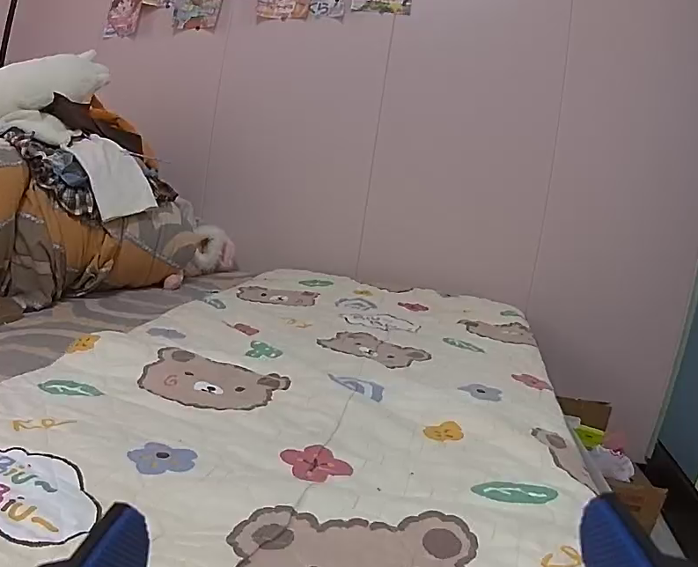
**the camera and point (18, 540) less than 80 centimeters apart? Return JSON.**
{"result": true}

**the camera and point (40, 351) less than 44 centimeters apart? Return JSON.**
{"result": false}

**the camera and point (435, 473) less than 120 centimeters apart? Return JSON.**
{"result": true}

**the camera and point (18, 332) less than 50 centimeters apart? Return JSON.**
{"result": false}

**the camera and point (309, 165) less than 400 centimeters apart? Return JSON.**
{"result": true}

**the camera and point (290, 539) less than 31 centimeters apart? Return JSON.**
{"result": false}

